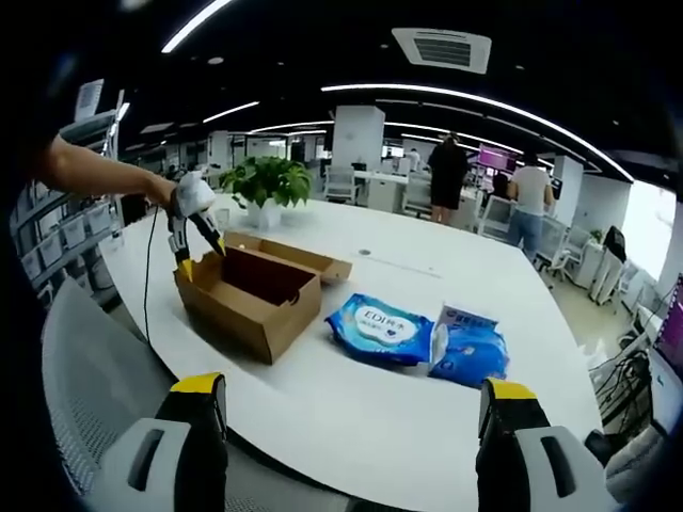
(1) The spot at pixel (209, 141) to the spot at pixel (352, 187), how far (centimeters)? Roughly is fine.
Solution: Just about 458 cm.
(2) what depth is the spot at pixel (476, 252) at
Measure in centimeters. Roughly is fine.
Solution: That's 83 cm.
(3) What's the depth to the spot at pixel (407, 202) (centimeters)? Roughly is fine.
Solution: About 326 cm.
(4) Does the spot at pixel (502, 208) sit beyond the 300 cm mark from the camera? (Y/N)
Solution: N
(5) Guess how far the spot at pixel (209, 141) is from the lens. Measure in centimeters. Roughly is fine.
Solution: The spot at pixel (209, 141) sits about 442 cm away.
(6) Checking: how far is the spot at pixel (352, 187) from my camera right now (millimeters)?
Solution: The depth is 3348 mm.
